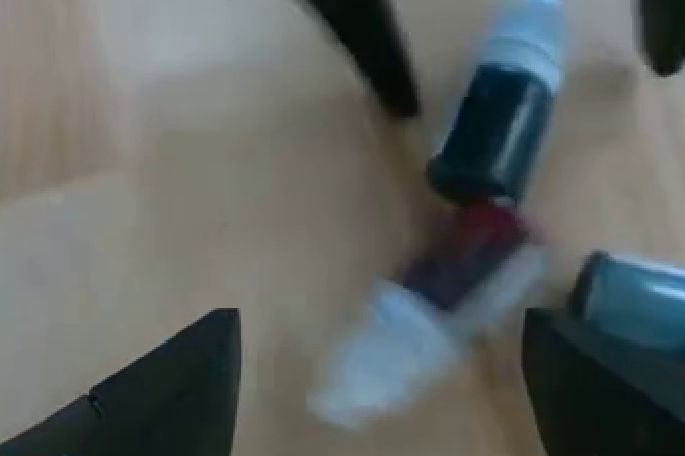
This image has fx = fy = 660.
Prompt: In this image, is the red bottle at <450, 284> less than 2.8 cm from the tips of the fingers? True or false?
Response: true

